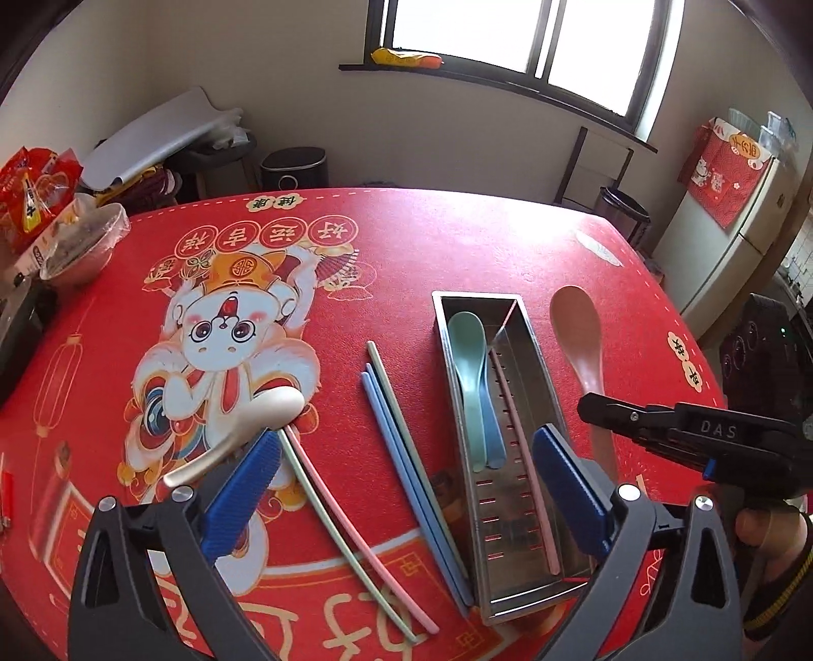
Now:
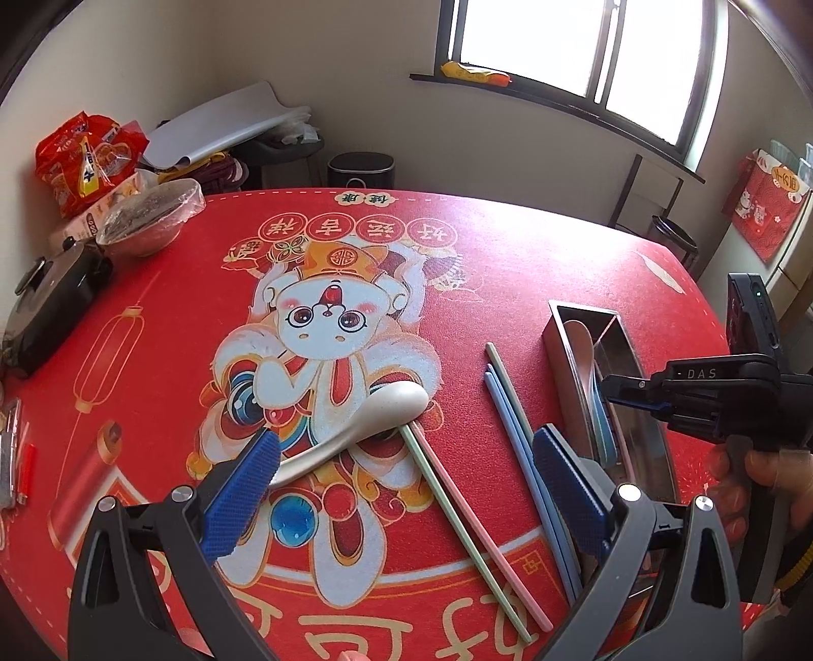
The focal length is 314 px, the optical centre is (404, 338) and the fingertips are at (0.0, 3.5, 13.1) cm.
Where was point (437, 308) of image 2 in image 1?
[323, 310]
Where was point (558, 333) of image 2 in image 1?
[438, 326]
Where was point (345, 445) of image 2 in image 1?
[229, 450]
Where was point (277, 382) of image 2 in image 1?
[180, 395]
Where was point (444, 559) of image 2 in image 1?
[320, 556]
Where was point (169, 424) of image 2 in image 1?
[104, 440]
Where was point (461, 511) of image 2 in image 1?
[332, 511]
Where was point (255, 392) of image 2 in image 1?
[163, 405]
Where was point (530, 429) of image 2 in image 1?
[408, 429]
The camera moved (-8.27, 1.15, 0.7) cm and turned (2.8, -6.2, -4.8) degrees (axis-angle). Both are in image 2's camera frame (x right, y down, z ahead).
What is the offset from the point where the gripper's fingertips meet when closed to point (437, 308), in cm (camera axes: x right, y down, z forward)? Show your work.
Same point in image 1: (323, 310)
Lens distortion: small
Corrected for the turn = (323, 310) rotated by (-2.8, 6.2, 4.8) degrees = (360, 321)
Disparity in x = 360 - 437 = -77 px
Pixels from centre = 360 - 404 = -44 px
Depth = (focal length * move right - pixels from centre * move ahead) / disparity = (314 * (-8.27) - (-44) * 0.7) / (-77) = (-2596.78 - (-30.8)) / (-77) = -2565.98 / (-77) = 33.3 cm
Right of the camera = (x - centre x) * depth / focal length = (437 - 404) * 33.3 / 314 = 3.5 cm
Down from the camera = (y - centre y) * depth / focal length = (308 - 338) * 33.3 / 314 = -3.2 cm
From the fingertips = (right, down, depth) - fingertips = (3.5, -3.2, 33.3) - (0.0, 3.5, 13.1) = (3.5, -6.7, 20.2) cm
Is that point where the fingertips would close? no
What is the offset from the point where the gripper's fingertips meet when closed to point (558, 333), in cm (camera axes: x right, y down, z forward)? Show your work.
Same point in image 1: (438, 326)
Lens distortion: too large to triangulate
Estimated depth ≈ 27.2 cm
Right of the camera ≈ 14.6 cm
Down from the camera ≈ -0.4 cm
From the fingertips = (right, down, depth) - fingertips = (14.6, -0.4, 27.2) - (0.0, 3.5, 13.1) = (14.6, -3.9, 14.1) cm
Is that point where the fingertips would close? no
